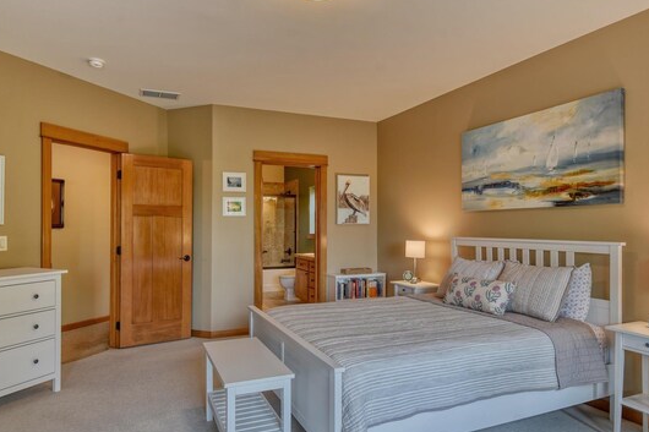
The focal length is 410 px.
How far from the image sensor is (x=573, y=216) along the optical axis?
124 inches

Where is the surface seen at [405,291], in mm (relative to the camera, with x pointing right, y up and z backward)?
(888, -836, -4437)

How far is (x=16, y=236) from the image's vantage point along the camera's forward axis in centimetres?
337

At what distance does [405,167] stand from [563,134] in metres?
2.01

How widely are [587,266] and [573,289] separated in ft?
0.61

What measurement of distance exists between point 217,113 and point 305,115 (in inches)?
43.4

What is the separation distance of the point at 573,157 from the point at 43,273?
4.07 meters

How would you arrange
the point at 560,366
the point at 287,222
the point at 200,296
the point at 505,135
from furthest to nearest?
1. the point at 287,222
2. the point at 200,296
3. the point at 505,135
4. the point at 560,366

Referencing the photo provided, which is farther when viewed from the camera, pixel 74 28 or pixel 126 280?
pixel 126 280

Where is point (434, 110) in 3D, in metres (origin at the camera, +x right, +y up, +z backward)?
(1.20, 1.16, -4.55)

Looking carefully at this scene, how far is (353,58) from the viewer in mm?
3431

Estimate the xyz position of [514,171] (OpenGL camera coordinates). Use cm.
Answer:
(164, 38, -357)

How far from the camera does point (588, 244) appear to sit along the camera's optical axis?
2.90 meters

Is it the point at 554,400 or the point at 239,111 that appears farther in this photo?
the point at 239,111

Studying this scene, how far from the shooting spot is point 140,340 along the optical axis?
4.26 metres

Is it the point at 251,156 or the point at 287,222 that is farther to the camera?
the point at 287,222

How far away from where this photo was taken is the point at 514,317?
2.83 m

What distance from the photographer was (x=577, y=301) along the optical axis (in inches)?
111

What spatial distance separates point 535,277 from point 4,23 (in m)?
4.17

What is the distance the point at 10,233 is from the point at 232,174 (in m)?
2.20

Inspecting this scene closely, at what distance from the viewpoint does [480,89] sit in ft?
13.0

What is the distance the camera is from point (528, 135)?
3.45 metres

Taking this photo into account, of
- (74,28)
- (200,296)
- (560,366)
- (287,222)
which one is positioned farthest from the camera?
(287,222)
